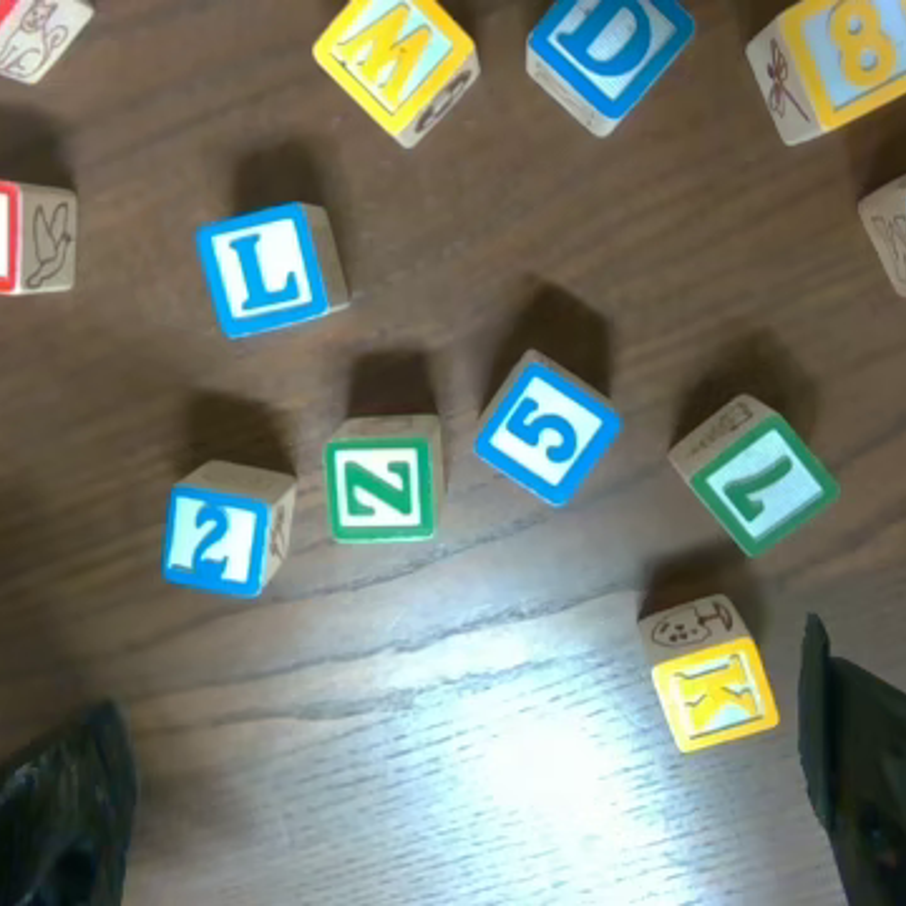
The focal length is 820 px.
If the yellow cube at (700, 653) tows the blue-lettered cube at (549, 426) behind it, which way is the pair heading in the image, right or left?

Right.

Mirror the photo across its vertical centre line. From the blue-lettered cube at (549, 426), which way is the yellow cube at (700, 653) now, right or left?

Left.

If this photo were turned upside down, which would then appear lower in it: the blue-lettered cube at (549, 426) or the yellow cube at (700, 653)?

The blue-lettered cube.

